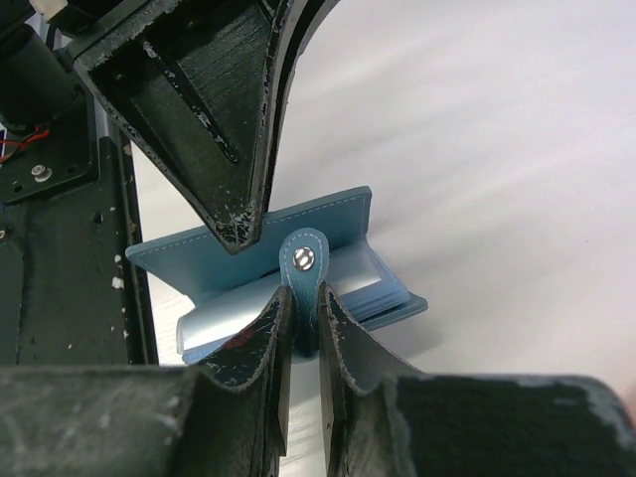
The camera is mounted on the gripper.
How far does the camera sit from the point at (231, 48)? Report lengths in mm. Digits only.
131
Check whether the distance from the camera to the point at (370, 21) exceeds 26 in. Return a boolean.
false
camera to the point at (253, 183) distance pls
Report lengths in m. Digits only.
0.145
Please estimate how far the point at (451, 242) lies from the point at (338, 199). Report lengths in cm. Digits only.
9.1
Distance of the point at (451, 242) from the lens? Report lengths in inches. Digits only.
8.8
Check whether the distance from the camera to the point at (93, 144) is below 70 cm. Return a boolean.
true
